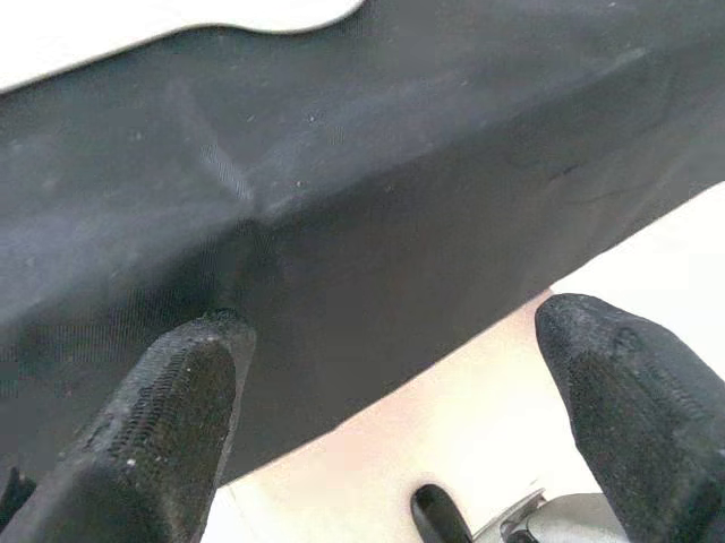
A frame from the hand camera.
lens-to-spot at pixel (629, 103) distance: 18.0 cm
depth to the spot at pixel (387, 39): 16.3 cm
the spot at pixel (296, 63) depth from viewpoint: 15.0 cm
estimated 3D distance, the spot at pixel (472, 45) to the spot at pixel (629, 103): 6.8 cm
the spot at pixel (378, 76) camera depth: 15.1 cm
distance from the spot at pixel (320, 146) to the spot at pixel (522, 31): 10.3 cm
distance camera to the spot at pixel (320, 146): 12.5 cm
